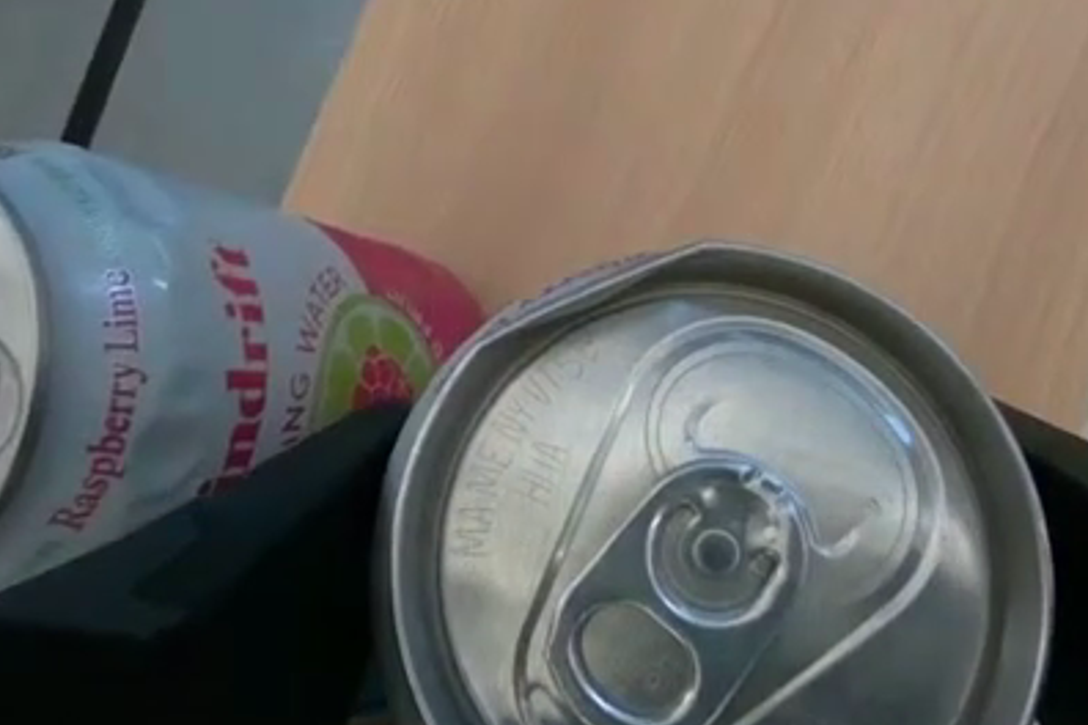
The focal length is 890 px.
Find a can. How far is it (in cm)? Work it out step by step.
Position in the image: (712, 580)
Opposite edges: (383, 513), (1039, 513)
Size in pixels = 1039 - 383 = 656 px
Real size ≈ 5.8 cm
Distance from the camera = focal length * real size / size in pixels = 890 * 5.8 / 656 = 7.9 cm
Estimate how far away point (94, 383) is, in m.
0.107
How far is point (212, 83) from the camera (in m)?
1.367
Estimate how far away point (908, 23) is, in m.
0.202
